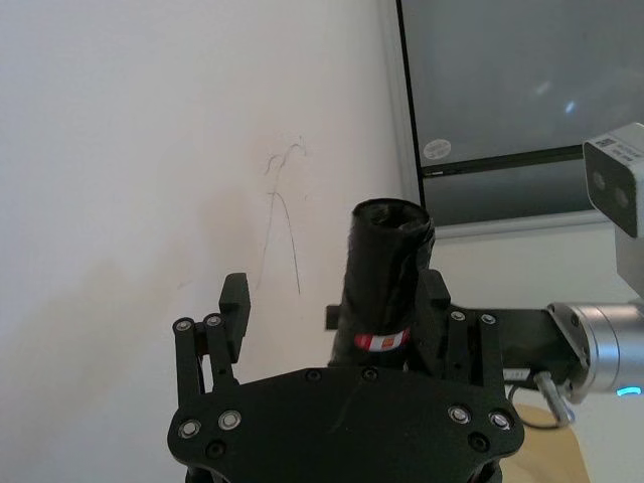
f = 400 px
### Need depth of the spot at (236, 433) from the camera.
0.102m

### the depth at the spot at (421, 172)?
1.278m

### What depth does the camera see the spot at (174, 204) at?
0.233m

### Distance, the spot at (421, 172) to the spot at (236, 433)?
1.256m

### how far away is the spot at (174, 204) from the spot at (589, 69)
1.294m

### Depth-wise, the spot at (589, 69) or the spot at (302, 468): which comes first?
the spot at (302, 468)

### Give the depth of the spot at (44, 421) relative to the camera.
0.159m

